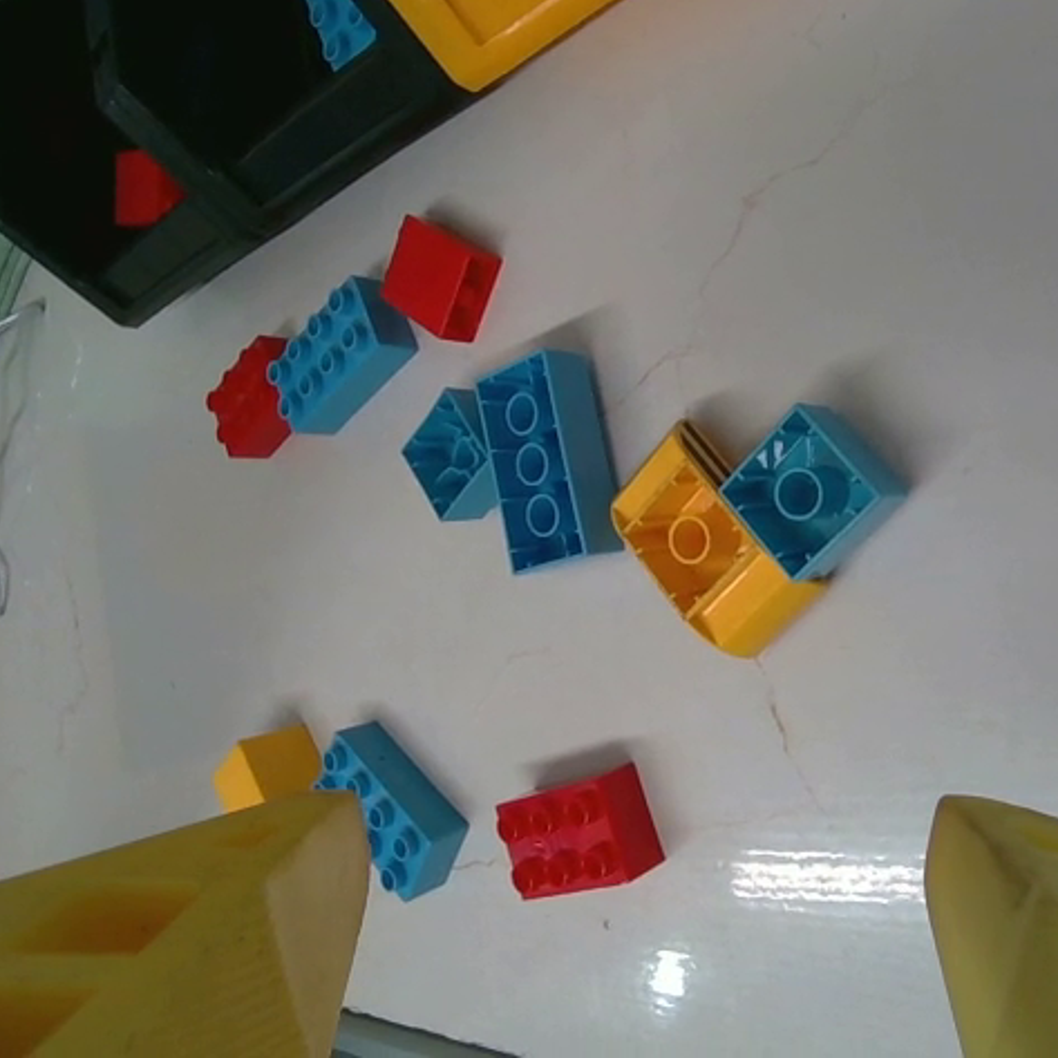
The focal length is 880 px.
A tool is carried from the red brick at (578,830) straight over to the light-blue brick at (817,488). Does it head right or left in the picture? right
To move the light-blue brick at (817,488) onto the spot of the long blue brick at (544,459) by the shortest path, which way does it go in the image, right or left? left
